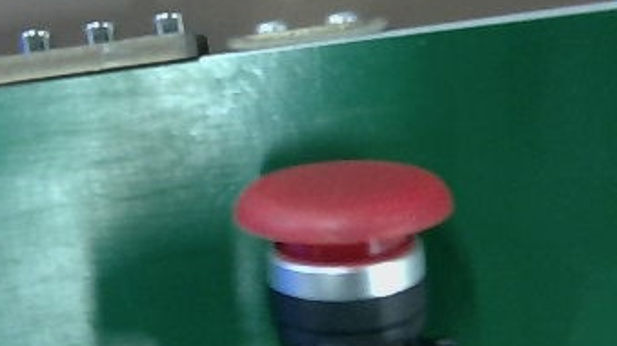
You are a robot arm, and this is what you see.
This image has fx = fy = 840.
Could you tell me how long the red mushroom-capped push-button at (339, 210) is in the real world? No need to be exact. It's 4 cm long.
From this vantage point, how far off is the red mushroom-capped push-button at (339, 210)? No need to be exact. It's roughly 16 cm from the lens.
